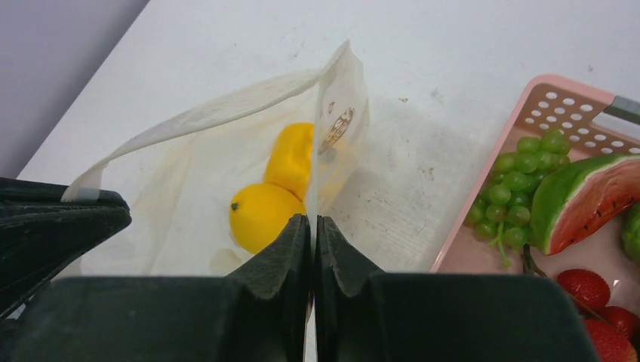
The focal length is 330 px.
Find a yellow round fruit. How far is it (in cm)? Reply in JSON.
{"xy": [287, 173], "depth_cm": 29.3}
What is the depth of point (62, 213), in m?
0.127
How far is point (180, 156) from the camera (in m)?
0.439
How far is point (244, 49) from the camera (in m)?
0.468
